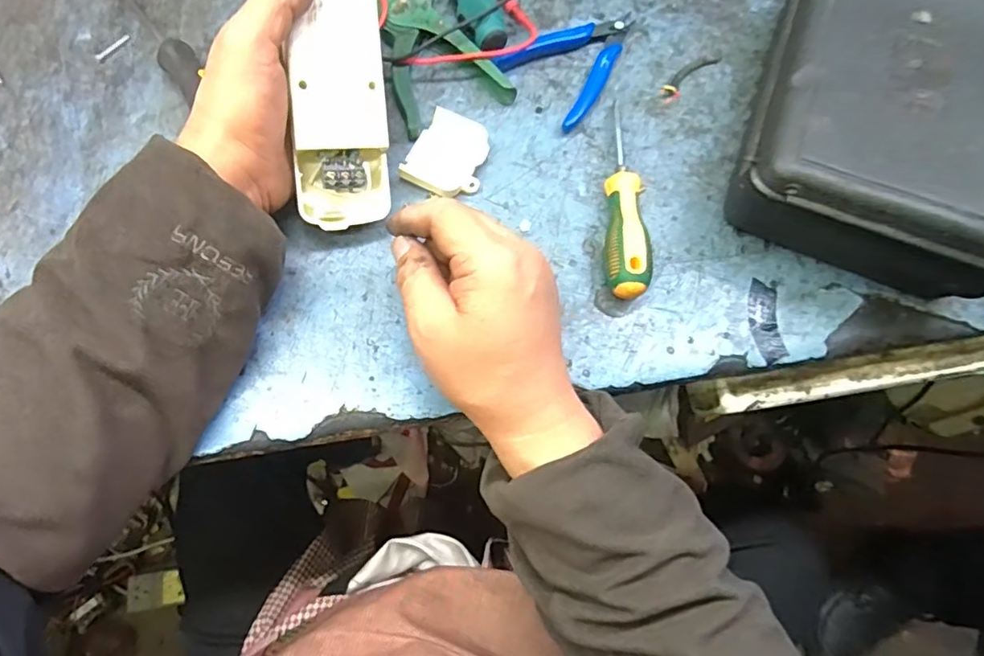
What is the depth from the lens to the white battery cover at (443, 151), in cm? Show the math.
Edges: (467, 117), (431, 193)
True size parallel to the image plane ≈ 5.9 cm
Apparent size = √((467 - 431)² + (193 - 117)²) = 84 px
Focal length ≈ 570 px
Distance = focal length × true size / apparent size = 570 × 5.9 / 84 = 40.0 cm
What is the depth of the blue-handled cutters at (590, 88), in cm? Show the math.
Edges: (492, 61), (630, 24)
True size parallel to the image plane ≈ 10.9 cm
Apparent size = √((630 - 492)² + (61 - 24)²) = 143 px
Distance = focal length × true size / apparent size = 570 × 10.9 / 143 = 43.4 cm
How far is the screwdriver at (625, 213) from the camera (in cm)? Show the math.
Edges: (617, 104), (617, 298)
True size parallel to the image plane ≈ 13.1 cm
Apparent size = 298 - 104 = 194 px
Distance = focal length × true size / apparent size = 570 × 13.1 / 194 = 38.5 cm
